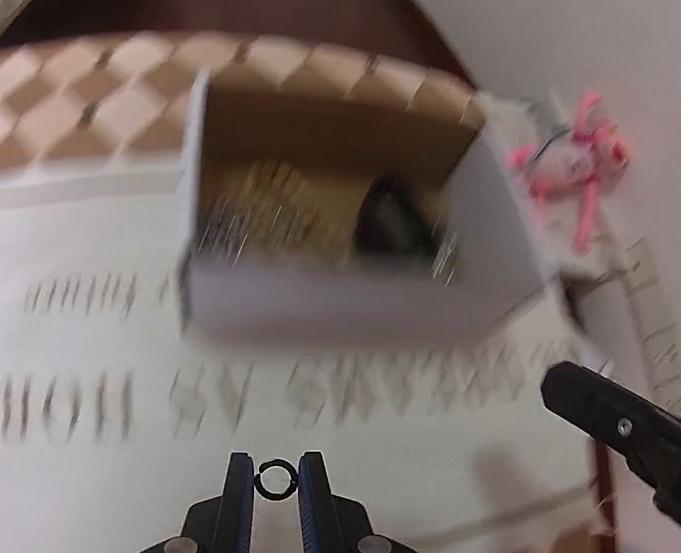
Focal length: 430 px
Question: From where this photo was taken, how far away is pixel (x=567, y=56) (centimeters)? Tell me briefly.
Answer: Measured from the camera, pixel (x=567, y=56) is 81.5 centimeters away.

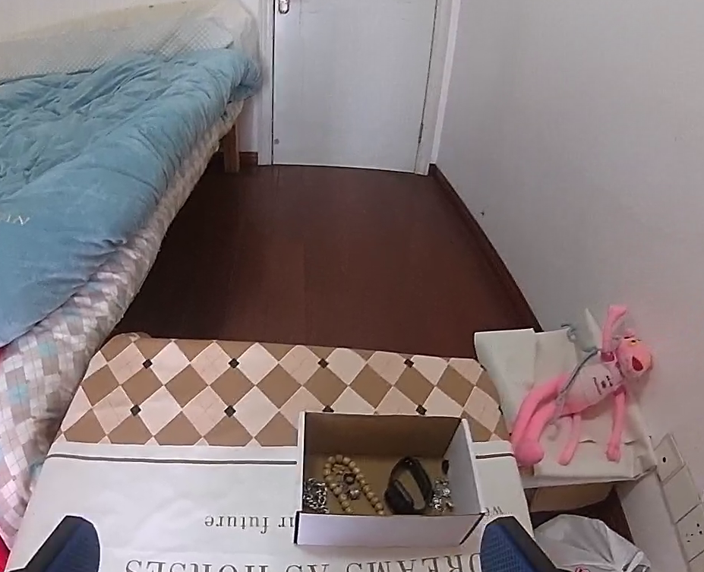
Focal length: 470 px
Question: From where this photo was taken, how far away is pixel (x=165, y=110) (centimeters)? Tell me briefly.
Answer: Measured from the camera, pixel (x=165, y=110) is 110.5 centimeters away.

